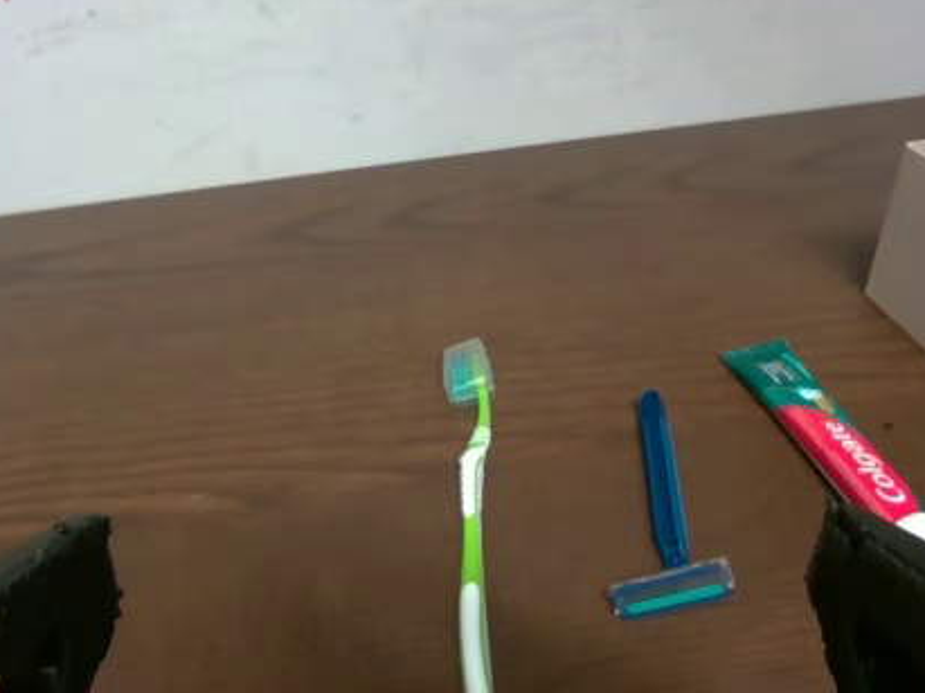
Q1. How far is the fingertip position from the green toothbrush?
A1. 0.278 m

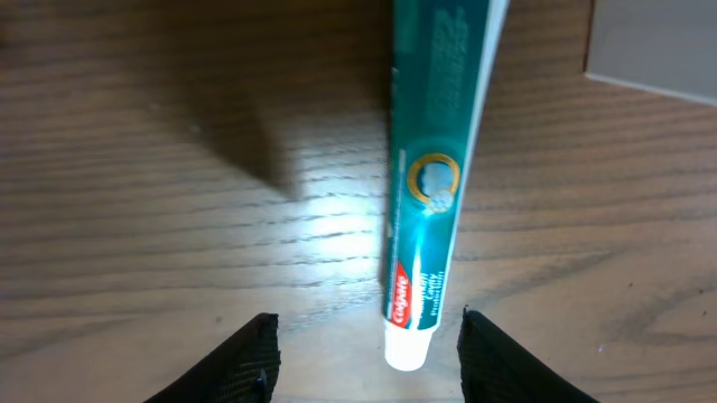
Q2. How far is the fingertip position from the toothpaste tube?
A2. 0.079 m

